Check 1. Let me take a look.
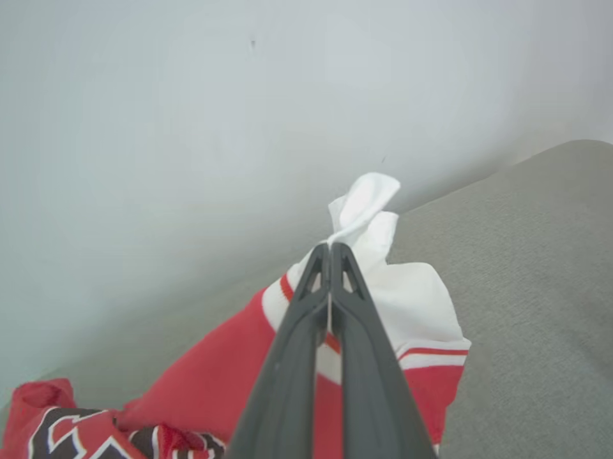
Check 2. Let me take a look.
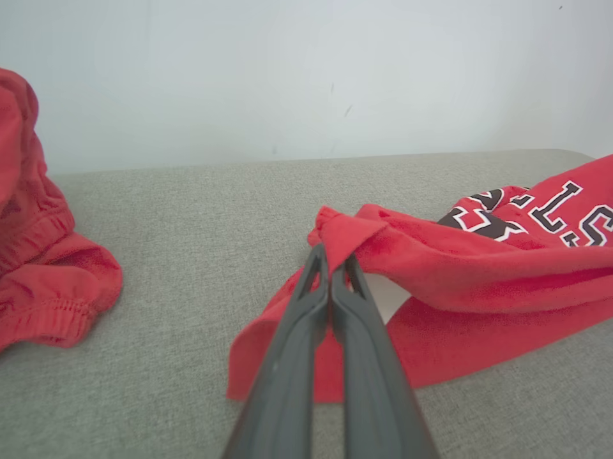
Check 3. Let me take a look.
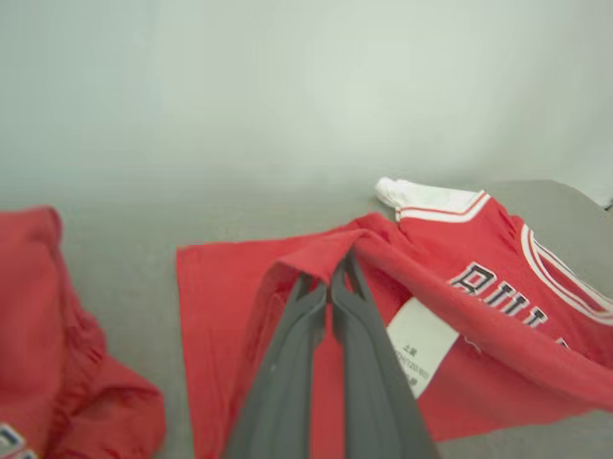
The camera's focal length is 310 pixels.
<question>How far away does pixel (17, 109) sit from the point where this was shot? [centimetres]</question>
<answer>Looking through the camera, pixel (17, 109) is about 31.2 centimeters away.</answer>
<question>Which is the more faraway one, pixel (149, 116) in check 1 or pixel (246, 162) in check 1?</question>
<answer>Measured from the camera, the farther of pixel (149, 116) in check 1 and pixel (246, 162) in check 1 is pixel (246, 162) in check 1.</answer>
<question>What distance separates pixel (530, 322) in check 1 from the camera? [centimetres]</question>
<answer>The depth of pixel (530, 322) in check 1 is 32.1 centimeters.</answer>
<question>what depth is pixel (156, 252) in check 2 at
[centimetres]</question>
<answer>The camera sees pixel (156, 252) in check 2 at a depth of 20.3 centimeters.</answer>
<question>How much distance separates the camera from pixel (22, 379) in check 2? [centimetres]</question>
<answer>Relative to the camera, pixel (22, 379) in check 2 sits at a depth of 13.9 centimeters.</answer>
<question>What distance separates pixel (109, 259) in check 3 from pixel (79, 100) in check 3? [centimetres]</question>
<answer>As the crow flies, pixel (109, 259) in check 3 to pixel (79, 100) in check 3 is 19.8 centimeters.</answer>
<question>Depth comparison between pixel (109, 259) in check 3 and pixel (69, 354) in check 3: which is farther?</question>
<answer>As for pixel (109, 259) in check 3 and pixel (69, 354) in check 3, the farther away is pixel (109, 259) in check 3.</answer>
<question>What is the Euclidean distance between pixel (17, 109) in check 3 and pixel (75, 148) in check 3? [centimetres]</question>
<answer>Pixel (75, 148) in check 3 lies at a distance from pixel (17, 109) in check 3 of about 6.2 centimeters.</answer>
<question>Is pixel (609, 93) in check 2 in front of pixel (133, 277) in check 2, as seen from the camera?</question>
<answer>Nope.</answer>
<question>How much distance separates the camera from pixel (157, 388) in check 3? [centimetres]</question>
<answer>The distance between the lens and pixel (157, 388) in check 3 is 18.1 centimeters.</answer>
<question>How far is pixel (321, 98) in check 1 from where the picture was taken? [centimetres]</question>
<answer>Looking through the camera, pixel (321, 98) in check 1 is about 41.2 centimeters away.</answer>
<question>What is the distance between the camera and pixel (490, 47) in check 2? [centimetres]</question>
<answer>The depth of pixel (490, 47) in check 2 is 49.6 centimeters.</answer>
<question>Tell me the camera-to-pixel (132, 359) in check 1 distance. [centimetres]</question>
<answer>From the lens, pixel (132, 359) in check 1 is about 37.8 centimeters away.</answer>
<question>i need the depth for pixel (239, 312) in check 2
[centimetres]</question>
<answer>The distance between the lens and pixel (239, 312) in check 2 is 17.2 centimeters.</answer>
